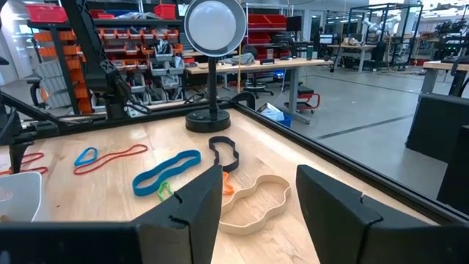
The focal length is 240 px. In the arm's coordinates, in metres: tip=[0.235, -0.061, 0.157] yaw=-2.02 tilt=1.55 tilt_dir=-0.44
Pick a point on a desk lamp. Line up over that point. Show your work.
Desk lamp: at (214, 17)
Where the gripper would land: below the image
Error right in the image ≈ -0.053 m
Error up in the image ≈ 0.418 m
Image right, in the arm's axes = (cos(yaw), sin(yaw)) = (cos(-2.02), sin(-2.02)) = (-0.434, -0.901)
Image up, in the arm's axes = (-sin(yaw), cos(yaw)) = (0.901, -0.434)
Move = error right × image right + error up × image up = -0.053 × (-0.434, -0.901) + 0.418 × (0.901, -0.434) = (0.400, -0.134) m
New position = tip + move = (0.235, -0.061) + (0.400, -0.134) = (0.635, -0.195) m
Distance to move = √(0.400² + (-0.134)²) = 0.422 m
Lined up before the move (within 0.02 m)? 0.422 ≥ 0.02, so no
